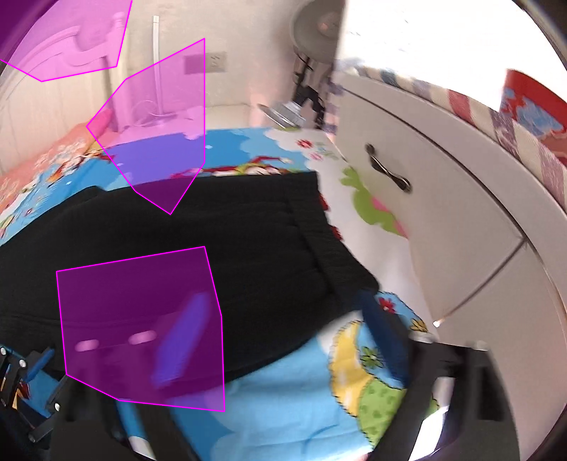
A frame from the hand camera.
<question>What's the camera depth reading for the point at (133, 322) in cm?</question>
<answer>14.6 centimeters</answer>
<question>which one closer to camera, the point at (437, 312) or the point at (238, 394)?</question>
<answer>the point at (238, 394)</answer>
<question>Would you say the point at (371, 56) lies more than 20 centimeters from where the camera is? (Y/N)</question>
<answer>Y</answer>
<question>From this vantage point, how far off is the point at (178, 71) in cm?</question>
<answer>62.7 centimeters</answer>
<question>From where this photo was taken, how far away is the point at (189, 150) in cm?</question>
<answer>38.8 centimeters</answer>
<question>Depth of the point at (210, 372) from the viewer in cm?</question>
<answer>12.8 centimeters</answer>
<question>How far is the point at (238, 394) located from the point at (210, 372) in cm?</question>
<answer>3.0 centimeters</answer>
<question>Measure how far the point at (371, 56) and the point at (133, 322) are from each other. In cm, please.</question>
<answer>56.9 centimeters</answer>
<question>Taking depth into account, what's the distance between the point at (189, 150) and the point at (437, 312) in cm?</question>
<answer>48.5 centimeters</answer>
